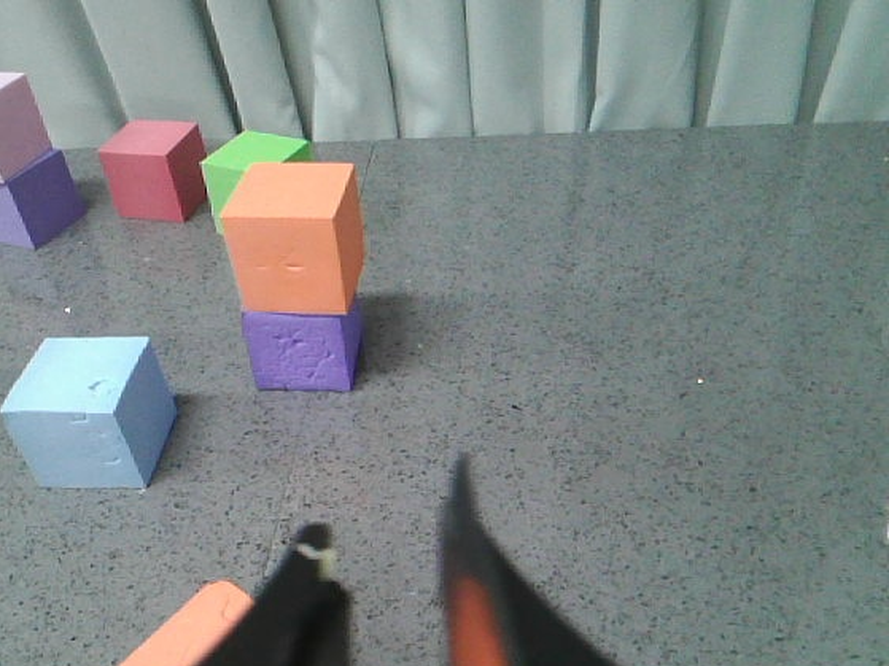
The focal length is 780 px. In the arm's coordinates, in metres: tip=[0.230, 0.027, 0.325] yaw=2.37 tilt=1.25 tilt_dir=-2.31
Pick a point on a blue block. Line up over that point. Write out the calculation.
Blue block: pixel (88, 412)
Where the gripper would land: below the image
Offset right in the image ≈ -0.168 m
Offset up in the image ≈ 0.220 m
Image right, in the arm's axes = (cos(yaw), sin(yaw)) = (cos(2.37), sin(2.37)) = (-0.717, 0.697)
Image up, in the arm's axes = (-sin(yaw), cos(yaw)) = (-0.697, -0.717)
Move = offset right * image right + offset up * image up = -0.168 * (-0.717, 0.697) + 0.220 * (-0.697, -0.717) = (-0.033, -0.275) m
Goal = tip + move = (0.230, 0.027) + (-0.033, -0.275) = (0.197, -0.248) m
Length of the move = sqrt((-0.033)^2 + (-0.275)^2) = 0.277 m
Lined up already (within 0.02 m)? 0.277 >= 0.02, so no
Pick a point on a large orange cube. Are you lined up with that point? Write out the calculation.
Large orange cube: pixel (290, 215)
Where the gripper would land: below the image
Offset right in the image ≈ -0.058 m
Offset up in the image ≈ 0.287 m
Image right, in the arm's axes = (cos(yaw), sin(yaw)) = (cos(2.37), sin(2.37)) = (-0.717, 0.697)
Image up, in the arm's axes = (-sin(yaw), cos(yaw)) = (-0.697, -0.717)
Move = offset right * image right + offset up * image up = -0.058 * (-0.717, 0.697) + 0.287 * (-0.697, -0.717) = (-0.158, -0.246) m
Goal = tip + move = (0.230, 0.027) + (-0.158, -0.246) = (0.072, -0.219) m
Length of the move = sqrt((-0.158)^2 + (-0.246)^2) = 0.292 m
Lined up (within 0.02 m)? 0.292 >= 0.02, so no
